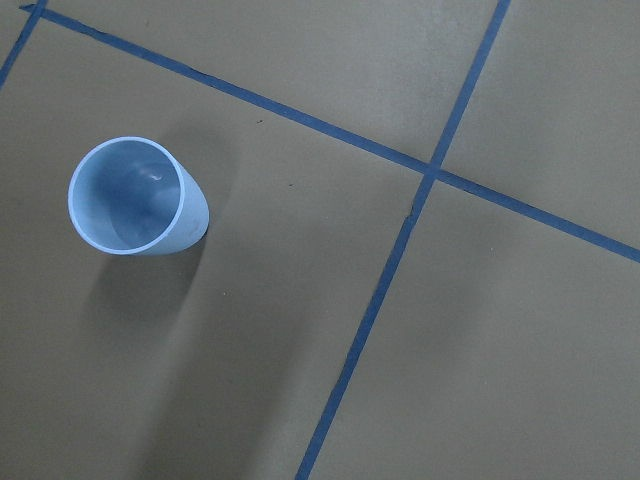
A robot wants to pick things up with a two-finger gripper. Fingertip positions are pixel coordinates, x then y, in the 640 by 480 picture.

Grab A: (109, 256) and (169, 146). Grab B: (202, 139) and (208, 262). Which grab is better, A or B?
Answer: A

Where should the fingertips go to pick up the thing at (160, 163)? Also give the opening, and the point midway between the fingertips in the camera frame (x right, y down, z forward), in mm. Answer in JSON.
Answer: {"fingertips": [[116, 260], [170, 147]], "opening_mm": 90, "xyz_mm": [-128, -25, 334]}

